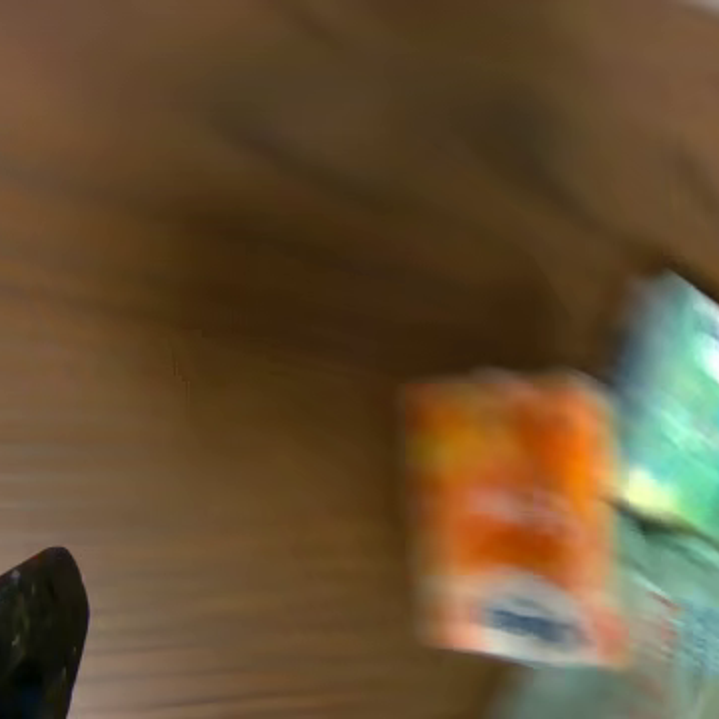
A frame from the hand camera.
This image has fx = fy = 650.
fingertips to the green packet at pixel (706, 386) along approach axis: 11 cm
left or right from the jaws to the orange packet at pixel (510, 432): Right
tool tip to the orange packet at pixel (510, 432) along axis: 9 cm
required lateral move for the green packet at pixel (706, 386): Right
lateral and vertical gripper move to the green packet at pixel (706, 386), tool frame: Right: 10 cm; down: 2 cm
